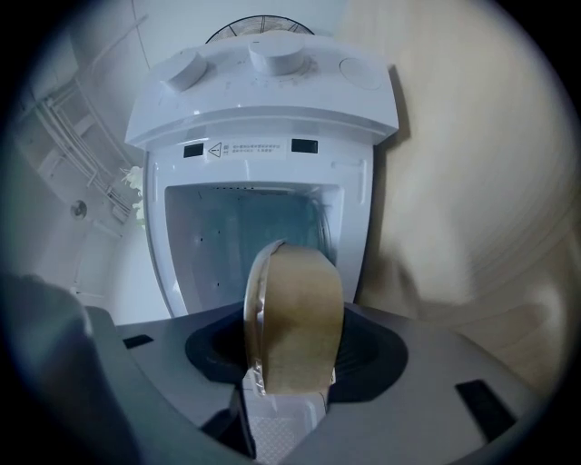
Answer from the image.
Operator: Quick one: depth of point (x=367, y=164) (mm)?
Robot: 110 mm
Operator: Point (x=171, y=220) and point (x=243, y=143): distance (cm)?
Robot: 10.7 cm
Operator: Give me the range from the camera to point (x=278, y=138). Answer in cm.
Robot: 10.0 cm
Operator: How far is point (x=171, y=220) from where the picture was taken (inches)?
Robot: 4.5 in
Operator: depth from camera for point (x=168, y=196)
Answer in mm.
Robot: 108 mm
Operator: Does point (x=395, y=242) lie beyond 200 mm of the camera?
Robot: nope
